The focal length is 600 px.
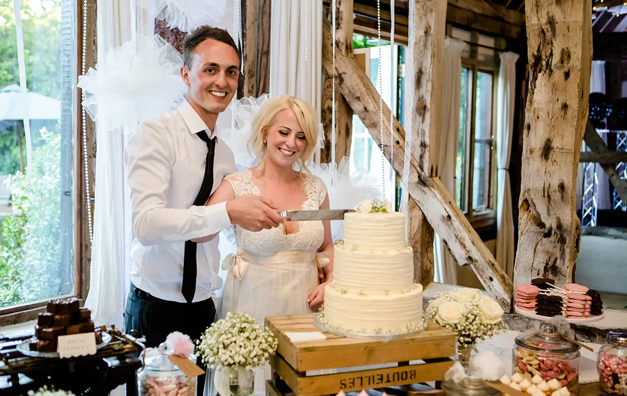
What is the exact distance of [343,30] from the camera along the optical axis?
14.5 feet

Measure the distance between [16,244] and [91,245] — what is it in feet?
1.36

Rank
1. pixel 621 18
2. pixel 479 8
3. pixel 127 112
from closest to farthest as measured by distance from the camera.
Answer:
pixel 127 112, pixel 479 8, pixel 621 18

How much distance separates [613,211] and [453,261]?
343cm

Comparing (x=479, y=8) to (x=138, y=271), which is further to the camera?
(x=479, y=8)

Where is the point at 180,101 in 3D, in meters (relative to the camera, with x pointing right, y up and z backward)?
(-0.76, 0.55, -3.43)

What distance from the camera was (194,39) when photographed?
2406mm

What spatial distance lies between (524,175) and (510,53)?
4.26 m

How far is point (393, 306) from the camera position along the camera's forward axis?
5.99 feet

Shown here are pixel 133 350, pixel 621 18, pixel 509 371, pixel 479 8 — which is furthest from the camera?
pixel 621 18

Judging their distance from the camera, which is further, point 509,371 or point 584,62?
point 584,62

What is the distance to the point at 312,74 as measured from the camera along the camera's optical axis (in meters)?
4.22

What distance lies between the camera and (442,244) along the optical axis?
20.4 feet

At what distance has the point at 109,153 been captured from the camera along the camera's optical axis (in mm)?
3414

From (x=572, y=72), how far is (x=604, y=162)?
4624 mm

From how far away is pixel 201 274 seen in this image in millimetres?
2387

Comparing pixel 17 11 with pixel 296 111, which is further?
pixel 17 11

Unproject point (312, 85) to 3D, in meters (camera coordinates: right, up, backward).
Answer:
(-0.01, 0.79, -4.20)

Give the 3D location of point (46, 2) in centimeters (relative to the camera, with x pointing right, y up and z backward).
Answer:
(-155, 113, -348)

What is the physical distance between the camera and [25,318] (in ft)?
11.3

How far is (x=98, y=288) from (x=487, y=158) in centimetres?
551

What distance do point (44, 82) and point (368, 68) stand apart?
3113mm

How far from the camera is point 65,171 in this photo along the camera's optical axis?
12.0 ft
